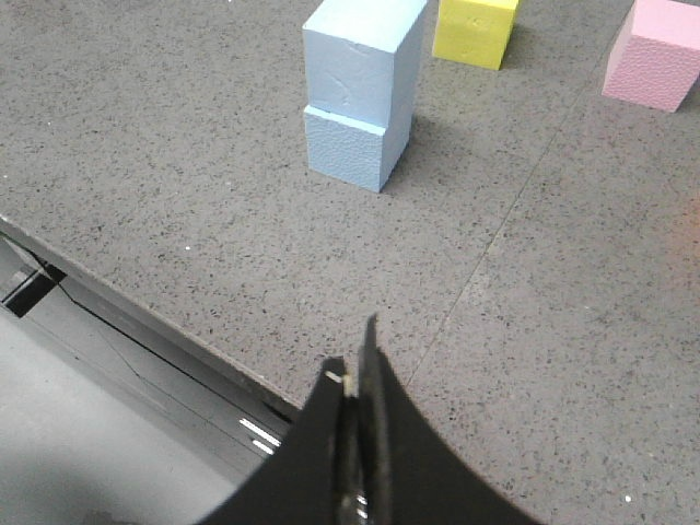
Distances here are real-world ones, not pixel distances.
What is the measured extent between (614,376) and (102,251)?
13.46 inches

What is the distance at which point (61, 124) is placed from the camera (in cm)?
44.7

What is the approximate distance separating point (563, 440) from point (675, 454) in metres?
0.06

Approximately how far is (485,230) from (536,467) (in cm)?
16.0

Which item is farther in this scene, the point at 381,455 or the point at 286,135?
the point at 286,135

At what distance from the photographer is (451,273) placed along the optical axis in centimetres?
36.5

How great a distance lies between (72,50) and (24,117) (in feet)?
0.30

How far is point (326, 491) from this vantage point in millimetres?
68

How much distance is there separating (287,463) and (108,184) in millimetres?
385

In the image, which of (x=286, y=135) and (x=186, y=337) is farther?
(x=286, y=135)

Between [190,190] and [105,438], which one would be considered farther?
[105,438]

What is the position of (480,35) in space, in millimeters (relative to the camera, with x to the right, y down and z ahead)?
(114, -183, 463)

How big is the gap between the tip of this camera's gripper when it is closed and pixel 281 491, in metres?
0.05

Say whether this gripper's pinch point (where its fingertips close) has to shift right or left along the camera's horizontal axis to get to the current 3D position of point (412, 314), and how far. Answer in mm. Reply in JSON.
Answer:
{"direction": "right", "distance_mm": 40}

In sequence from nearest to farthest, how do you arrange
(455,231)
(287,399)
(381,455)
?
(381,455), (287,399), (455,231)

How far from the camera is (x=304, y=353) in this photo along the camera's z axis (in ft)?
1.09

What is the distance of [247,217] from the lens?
39.3 cm

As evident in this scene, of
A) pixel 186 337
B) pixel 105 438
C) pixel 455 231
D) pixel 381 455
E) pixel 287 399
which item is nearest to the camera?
pixel 381 455

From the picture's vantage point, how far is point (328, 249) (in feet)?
1.24

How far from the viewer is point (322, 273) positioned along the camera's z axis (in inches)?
14.39

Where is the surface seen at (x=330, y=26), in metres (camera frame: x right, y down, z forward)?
(-0.010, -0.134, 0.325)

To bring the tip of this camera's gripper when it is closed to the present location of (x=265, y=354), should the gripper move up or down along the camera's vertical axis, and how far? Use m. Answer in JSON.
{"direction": "down", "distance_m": 0.033}

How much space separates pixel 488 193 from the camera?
40.6cm

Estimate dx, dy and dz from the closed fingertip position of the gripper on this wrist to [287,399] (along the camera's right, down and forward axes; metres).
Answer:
(-0.038, 0.056, 0.202)

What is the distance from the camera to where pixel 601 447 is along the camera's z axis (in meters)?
0.30

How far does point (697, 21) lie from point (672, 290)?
0.750ft

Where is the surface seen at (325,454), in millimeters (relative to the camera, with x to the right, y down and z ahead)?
(-3, 29, 77)
